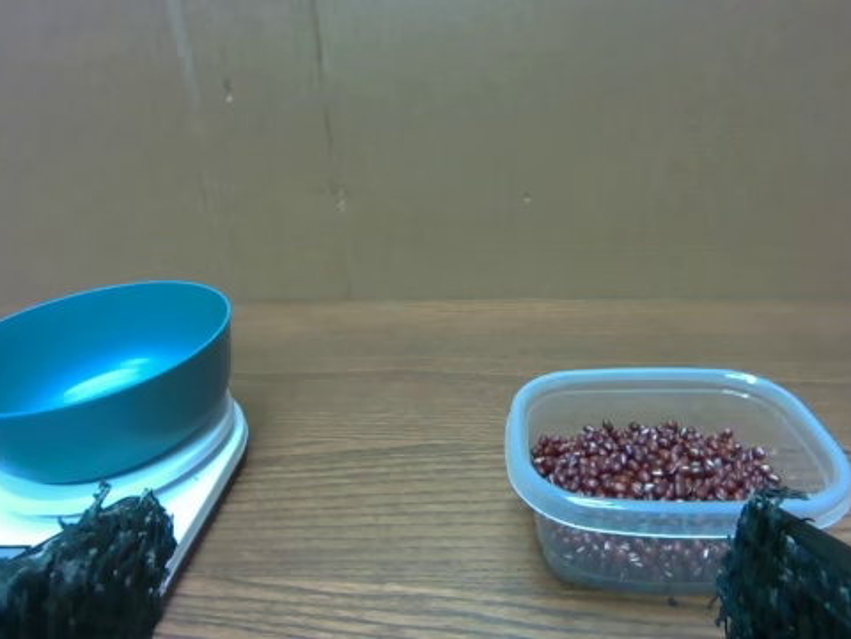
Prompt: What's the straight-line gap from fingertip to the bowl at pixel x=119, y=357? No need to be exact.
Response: Around 16 inches to the bowl at pixel x=119, y=357.

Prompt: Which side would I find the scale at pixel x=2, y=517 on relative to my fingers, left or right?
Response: Left, that's it.

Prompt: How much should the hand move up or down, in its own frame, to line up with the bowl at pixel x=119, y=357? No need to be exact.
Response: In the gripper's frame, the vertical correction needed to align with the bowl at pixel x=119, y=357 is 5 inches down.

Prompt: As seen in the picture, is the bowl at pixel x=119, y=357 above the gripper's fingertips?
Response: Yes.

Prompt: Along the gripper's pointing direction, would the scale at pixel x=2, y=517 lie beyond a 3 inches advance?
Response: Yes

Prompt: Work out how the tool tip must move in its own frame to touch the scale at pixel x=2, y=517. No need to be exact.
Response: The gripper should go 10 inches left, 7 inches down and 7 inches forward.

